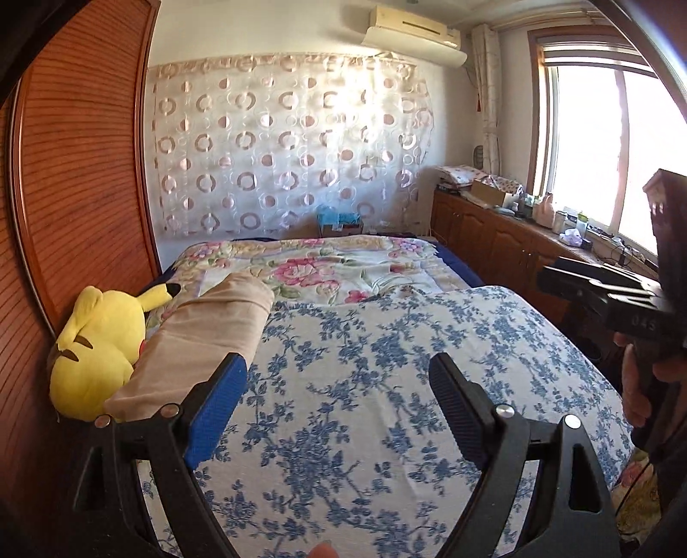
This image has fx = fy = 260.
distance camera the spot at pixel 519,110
4 ft

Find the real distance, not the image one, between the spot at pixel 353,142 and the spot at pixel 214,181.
4 ft

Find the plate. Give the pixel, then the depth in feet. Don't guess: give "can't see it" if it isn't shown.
can't see it

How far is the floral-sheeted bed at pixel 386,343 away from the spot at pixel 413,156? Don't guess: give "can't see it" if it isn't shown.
7 ft

